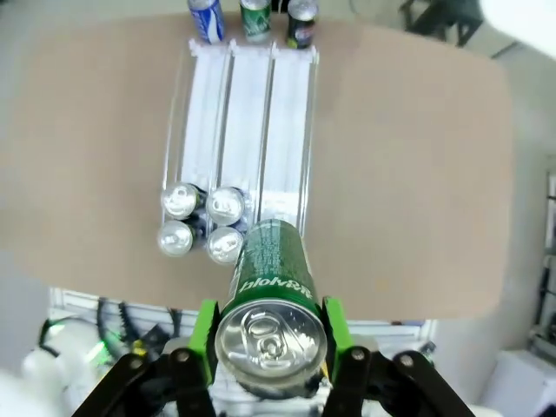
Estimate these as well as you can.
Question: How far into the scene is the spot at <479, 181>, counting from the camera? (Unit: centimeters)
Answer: Depth: 57.2cm.

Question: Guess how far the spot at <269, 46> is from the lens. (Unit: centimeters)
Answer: Depth: 53.5cm.

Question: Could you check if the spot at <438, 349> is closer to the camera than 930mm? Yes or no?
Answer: no

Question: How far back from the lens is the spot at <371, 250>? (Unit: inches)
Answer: It's about 22.5in away.

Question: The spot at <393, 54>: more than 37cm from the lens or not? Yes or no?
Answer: yes

